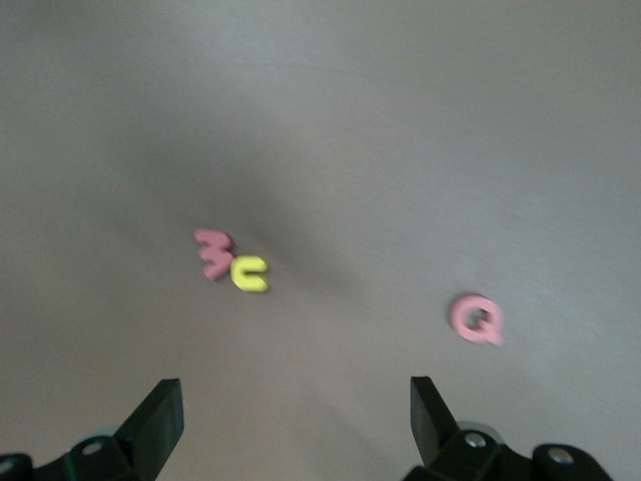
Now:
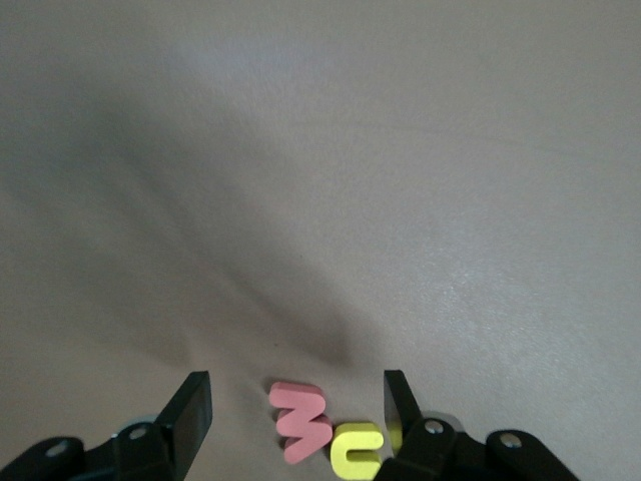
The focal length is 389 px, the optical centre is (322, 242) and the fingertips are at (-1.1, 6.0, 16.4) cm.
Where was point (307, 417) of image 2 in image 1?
[219, 250]
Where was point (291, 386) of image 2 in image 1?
[209, 230]
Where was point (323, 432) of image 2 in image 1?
[228, 259]
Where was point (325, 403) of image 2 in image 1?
[230, 242]
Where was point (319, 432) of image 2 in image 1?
[226, 259]
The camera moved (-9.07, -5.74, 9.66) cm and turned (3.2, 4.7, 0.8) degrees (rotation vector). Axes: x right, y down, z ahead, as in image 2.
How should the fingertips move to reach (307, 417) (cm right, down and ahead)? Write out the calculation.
In image 1: (219, 250)
Lens distortion: small
Corrected for the turn = (219, 250) rotated by (-3.2, -4.7, -0.8) degrees = (184, 274)
Parallax in y = 274 - 417 = -143 px
Pixels from centre = 274 - 242 = 32 px
Depth = (focal length × move down - pixels from centre × move ahead) / parallax = (389 × (-5.74) - 32 × 9.66) / (-143) = (-2232.86 - 309.12) / (-143) = -2541.98 / (-143) = 17.8 cm
Right of the camera = (x - centre x) × depth / focal length = (307 - 322) × 17.8 / 389 = -0.7 cm
Down from the camera = (y - centre y) × depth / focal length = (417 - 242) × 17.8 / 389 = 8.0 cm
From the fingertips = (right, down, depth) - fingertips = (-0.7, 8.0, 17.8) - (-1.1, 6.0, 16.4) = (0.4, 2.0, 1.4) cm
Between the fingers? no
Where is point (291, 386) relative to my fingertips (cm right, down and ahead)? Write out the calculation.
In image 1: (209, 230)
Lens distortion: small
Corrected for the turn = (209, 230) rotated by (-3.2, -4.7, -0.8) degrees = (173, 254)
Parallax in y = 254 - 386 = -132 px
Pixels from centre = 254 - 242 = 12 px
Depth = (focal length × move down - pixels from centre × move ahead) / parallax = (389 × (-5.74) - 12 × 9.66) / (-132) = (-2232.86 - 115.92) / (-132) = -2348.78 / (-132) = 17.8 cm
Right of the camera = (x - centre x) × depth / focal length = (291 - 322) × 17.8 / 389 = -1.4 cm
Down from the camera = (y - centre y) × depth / focal length = (386 - 242) × 17.8 / 389 = 6.6 cm
From the fingertips = (right, down, depth) - fingertips = (-1.4, 6.6, 17.8) - (-1.1, 6.0, 16.4) = (-0.3, 0.6, 1.4) cm
Between the fingers? maybe
